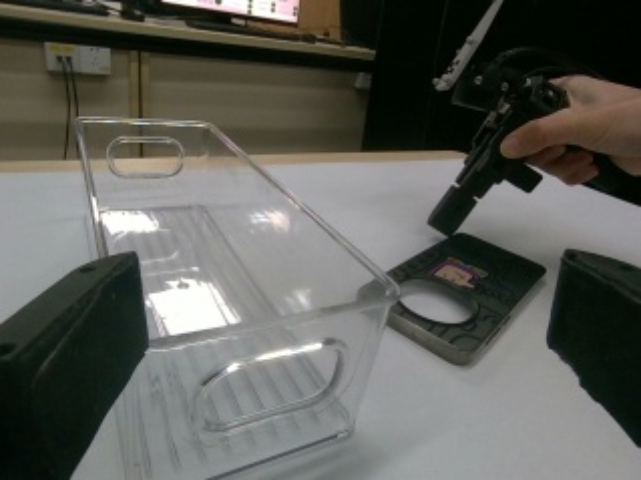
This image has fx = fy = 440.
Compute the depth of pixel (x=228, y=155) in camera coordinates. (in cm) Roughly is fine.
Close to 31 centimeters.
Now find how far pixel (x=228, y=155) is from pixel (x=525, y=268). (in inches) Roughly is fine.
roughly 10 inches
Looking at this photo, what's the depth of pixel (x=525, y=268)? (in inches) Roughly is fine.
14 inches from the camera.
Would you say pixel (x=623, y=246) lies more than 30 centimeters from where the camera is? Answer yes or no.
Yes.
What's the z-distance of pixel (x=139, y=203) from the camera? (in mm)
Around 354 millimeters.
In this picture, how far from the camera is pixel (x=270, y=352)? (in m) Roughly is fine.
The camera is 0.14 meters from pixel (x=270, y=352).
